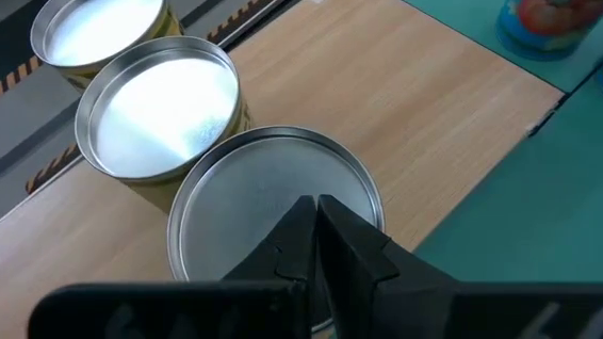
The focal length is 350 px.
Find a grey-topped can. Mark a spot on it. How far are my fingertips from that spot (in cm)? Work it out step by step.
Where the fingertips would meet: at (317, 210), depth ≈ 11.0 cm
Grey-topped can: at (278, 163), depth ≈ 12.1 cm
Forward = object depth − fingertip depth = 12.1 − 11.0 = 1.1 cm
Right of the fingertips ≈ -1.3 cm
Down from the fingertips ≈ -1.5 cm
Straight-line distance = √(forward² + right² + down²) = √(1.1² + (-1.3)² + (-1.5)²) = 2.3 cm
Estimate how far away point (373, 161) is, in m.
0.216
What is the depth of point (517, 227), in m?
0.226
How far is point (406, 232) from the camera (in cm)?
19.5
